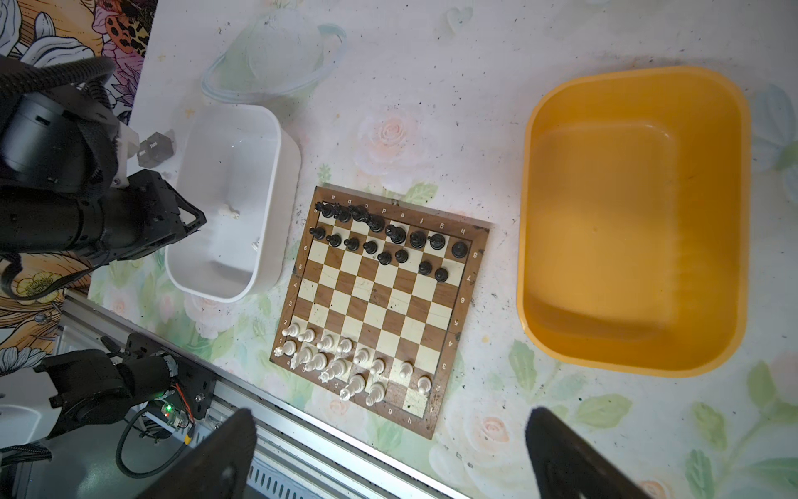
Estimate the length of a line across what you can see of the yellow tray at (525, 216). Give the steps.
Actual size ≈ 24.5 cm
Opposite edges: (629, 372), (640, 70)
Apparent size = √((640 - 629)² + (372 - 70)²) = 302 px
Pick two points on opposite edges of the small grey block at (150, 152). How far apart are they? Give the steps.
Actual size ≈ 6.5 cm
Opposite edges: (138, 160), (170, 140)
Apparent size = √((170 - 138)² + (160 - 140)²) = 38 px
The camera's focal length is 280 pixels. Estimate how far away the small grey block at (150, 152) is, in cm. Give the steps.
Depth = focal length · actual size / apparent size = 280 · 6.5 / 38 = 47.9 cm
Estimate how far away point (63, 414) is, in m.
0.318
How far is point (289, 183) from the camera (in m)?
0.395
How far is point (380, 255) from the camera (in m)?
0.341
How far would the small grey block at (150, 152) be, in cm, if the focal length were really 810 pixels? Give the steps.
Depth = focal length · actual size / apparent size = 810 · 6.5 / 38 = 138.6 cm
